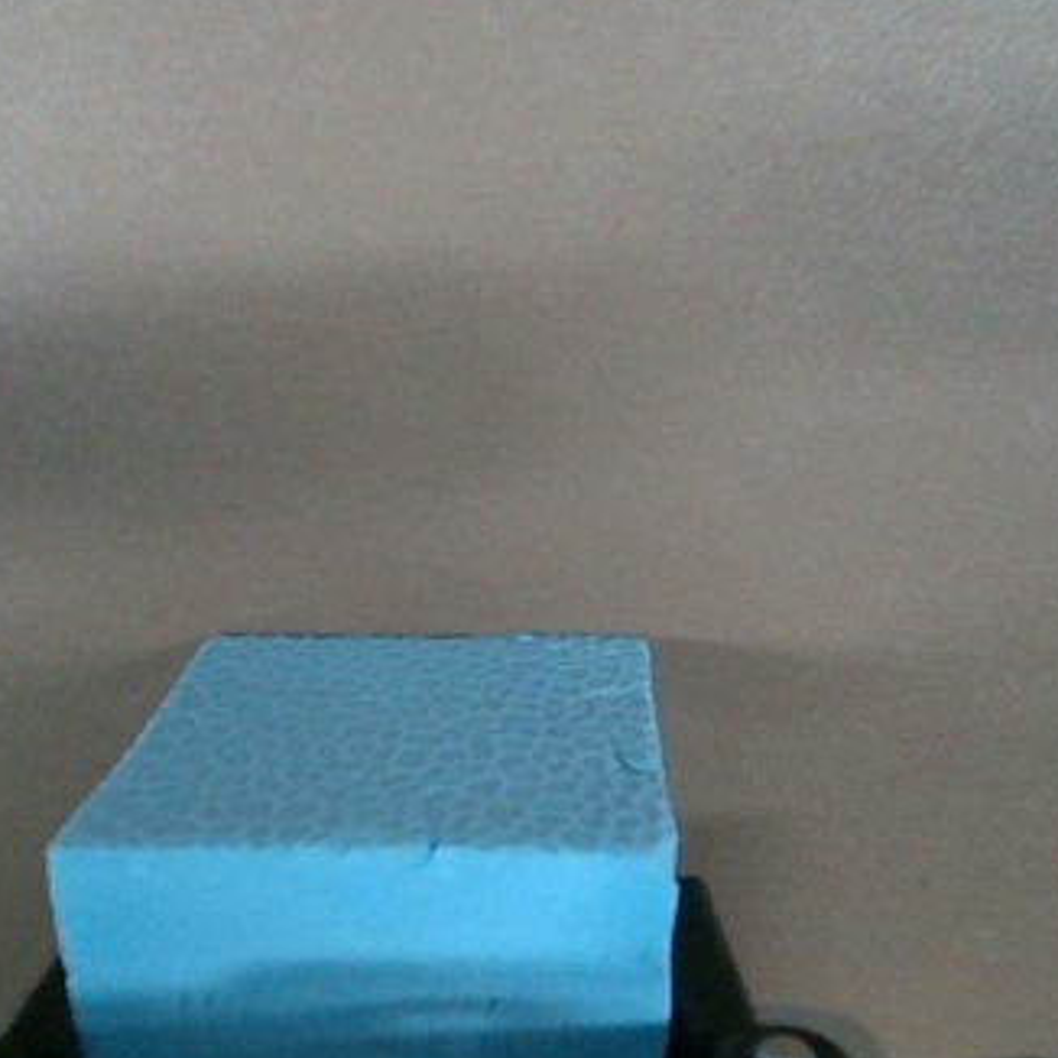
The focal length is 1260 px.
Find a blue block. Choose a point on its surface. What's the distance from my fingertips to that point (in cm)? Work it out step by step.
Where the fingertips would meet: pixel (405, 936), depth ≈ 16.4 cm
Blue block: pixel (361, 894), depth ≈ 11.8 cm
Ahead = object depth - fingertip depth = 11.8 - 16.4 = -4.6 cm
Right of the fingertips ≈ -0.1 cm
Down from the fingertips ≈ -2.1 cm
Total distance = √(ahead² + right² + down²) = √((-4.6)² + (-0.1)² + (-2.1)²) = 5.1 cm
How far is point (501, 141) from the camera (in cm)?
15.3
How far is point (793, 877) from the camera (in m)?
0.172
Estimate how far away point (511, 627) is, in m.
0.166
